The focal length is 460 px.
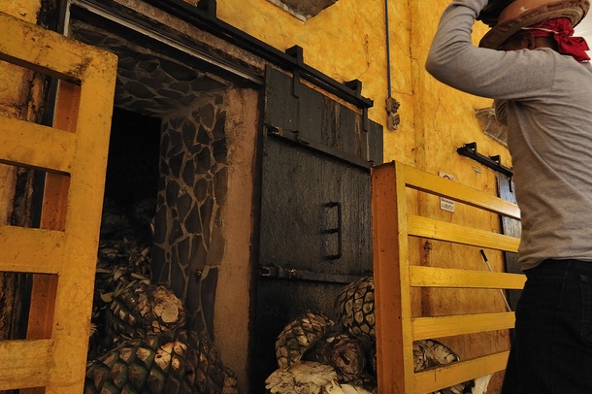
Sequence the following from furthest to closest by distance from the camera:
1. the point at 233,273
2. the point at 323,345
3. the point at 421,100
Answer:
the point at 421,100 → the point at 233,273 → the point at 323,345

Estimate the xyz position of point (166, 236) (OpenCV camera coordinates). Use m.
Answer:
(-0.88, 0.28, 3.35)

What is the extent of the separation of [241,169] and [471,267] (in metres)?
2.64

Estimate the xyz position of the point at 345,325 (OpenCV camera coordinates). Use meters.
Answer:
(0.27, 0.68, 2.40)

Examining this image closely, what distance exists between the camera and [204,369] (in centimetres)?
222

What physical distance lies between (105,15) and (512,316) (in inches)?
101

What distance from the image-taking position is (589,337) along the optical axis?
40.8 inches

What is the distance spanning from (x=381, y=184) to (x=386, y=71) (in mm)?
2202

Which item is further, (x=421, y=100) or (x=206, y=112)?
(x=421, y=100)

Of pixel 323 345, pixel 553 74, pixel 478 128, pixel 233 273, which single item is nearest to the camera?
pixel 553 74

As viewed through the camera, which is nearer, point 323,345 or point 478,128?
point 323,345

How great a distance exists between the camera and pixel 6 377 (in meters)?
1.14

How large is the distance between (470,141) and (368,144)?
1934 millimetres

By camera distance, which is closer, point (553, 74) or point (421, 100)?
point (553, 74)

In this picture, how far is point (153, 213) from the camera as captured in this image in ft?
13.2

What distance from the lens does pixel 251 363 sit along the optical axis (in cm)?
250

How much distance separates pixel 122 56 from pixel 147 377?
167 cm

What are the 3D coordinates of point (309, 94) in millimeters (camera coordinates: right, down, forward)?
(103, -683, 3083)

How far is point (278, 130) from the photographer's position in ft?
9.23

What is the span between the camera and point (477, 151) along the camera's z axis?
4.84 m

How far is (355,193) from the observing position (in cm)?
331

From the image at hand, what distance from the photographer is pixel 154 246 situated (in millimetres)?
3485

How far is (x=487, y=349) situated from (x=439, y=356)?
2.51m
